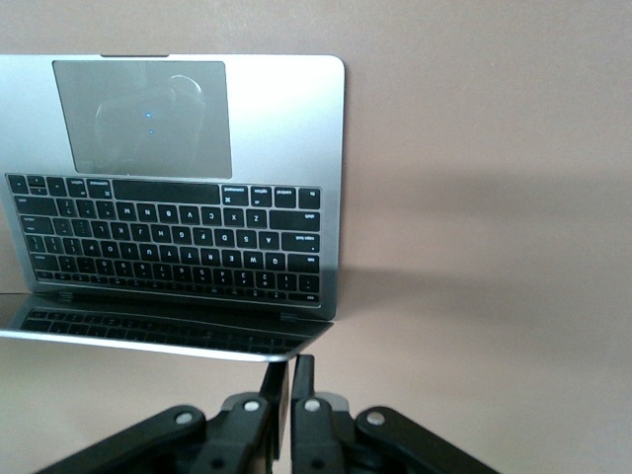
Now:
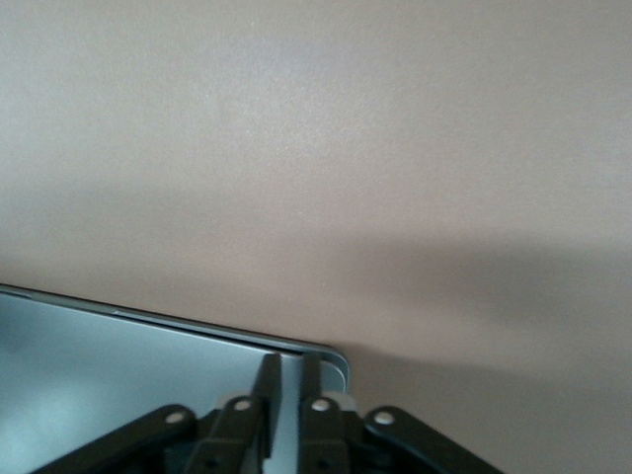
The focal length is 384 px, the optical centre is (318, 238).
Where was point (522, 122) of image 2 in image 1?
out of view
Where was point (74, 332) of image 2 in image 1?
[139, 82]
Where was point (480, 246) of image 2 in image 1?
out of view
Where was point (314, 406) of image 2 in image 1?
on the gripper
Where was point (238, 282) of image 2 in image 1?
[256, 19]
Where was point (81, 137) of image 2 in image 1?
out of view
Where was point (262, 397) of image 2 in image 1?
on the gripper
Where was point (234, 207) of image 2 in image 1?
out of view
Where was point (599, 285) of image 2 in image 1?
out of view
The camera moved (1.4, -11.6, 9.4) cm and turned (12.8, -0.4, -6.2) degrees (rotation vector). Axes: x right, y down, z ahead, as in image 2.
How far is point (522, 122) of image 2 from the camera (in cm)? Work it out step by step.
In image 1: out of view, so can't triangulate
Estimated depth ≈ 16.4 cm
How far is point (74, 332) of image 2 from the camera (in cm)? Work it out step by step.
In image 1: (139, 82)
Lens distortion: small
Without the rotation = (139, 82) rotated by (-12.8, 0.4, 6.2) degrees = (166, 159)
Parallax in y = 159 − 332 = -173 px
Pixels from centre = 159 − 238 = -79 px
Depth = (focal length × move down − pixels from centre × move ahead) / parallax = (384 × (-11.6) − (-79) × 9.4) / (-173) = (-4454.4 − (-742.6)) / (-173) = -3711.8 / (-173) = 21.5 cm
